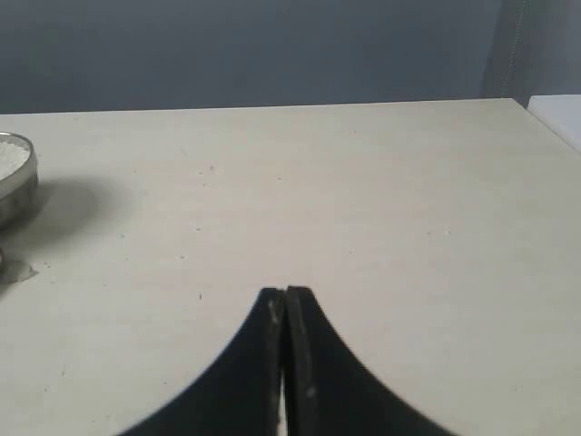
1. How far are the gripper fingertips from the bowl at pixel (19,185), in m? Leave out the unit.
0.378
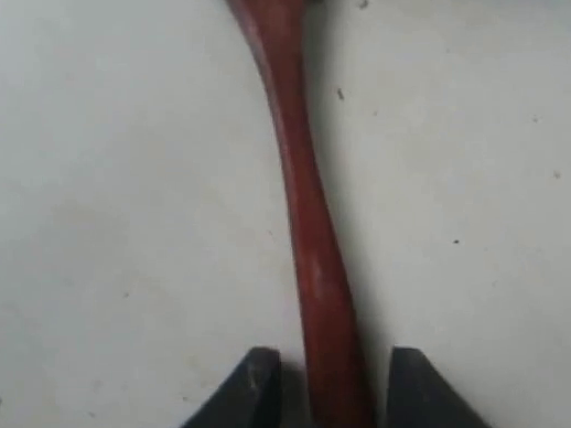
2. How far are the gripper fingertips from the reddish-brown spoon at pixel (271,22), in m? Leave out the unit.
0.080
